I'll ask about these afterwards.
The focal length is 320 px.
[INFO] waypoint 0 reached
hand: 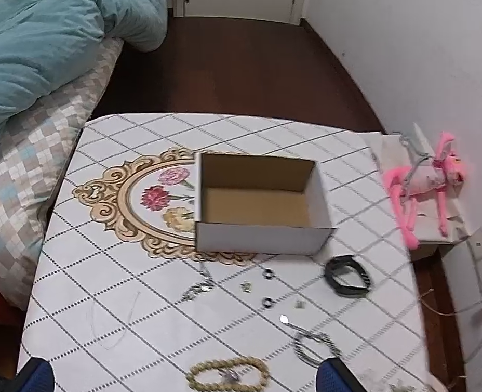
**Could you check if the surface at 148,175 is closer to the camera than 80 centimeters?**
Yes.

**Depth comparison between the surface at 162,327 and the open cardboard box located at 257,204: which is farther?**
The open cardboard box located at 257,204.

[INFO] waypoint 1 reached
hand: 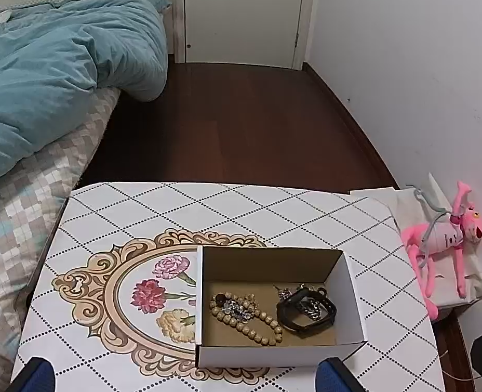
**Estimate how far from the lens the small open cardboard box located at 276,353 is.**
29.0 centimeters.

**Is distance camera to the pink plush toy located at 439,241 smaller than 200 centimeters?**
Yes.

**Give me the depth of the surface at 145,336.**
33.3 centimeters.

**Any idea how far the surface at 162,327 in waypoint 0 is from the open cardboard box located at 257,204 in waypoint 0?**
23.2 centimeters.

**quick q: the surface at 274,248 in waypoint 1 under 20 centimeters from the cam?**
No.

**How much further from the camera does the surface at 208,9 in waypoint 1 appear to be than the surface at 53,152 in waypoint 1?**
141.0 centimeters.

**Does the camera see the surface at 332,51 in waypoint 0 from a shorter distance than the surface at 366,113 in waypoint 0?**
No.

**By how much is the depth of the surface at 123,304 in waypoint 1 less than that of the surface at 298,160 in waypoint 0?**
11.0 centimeters.

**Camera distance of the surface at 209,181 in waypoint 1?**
125.6 centimeters.

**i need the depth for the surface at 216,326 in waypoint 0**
36.7 centimeters.

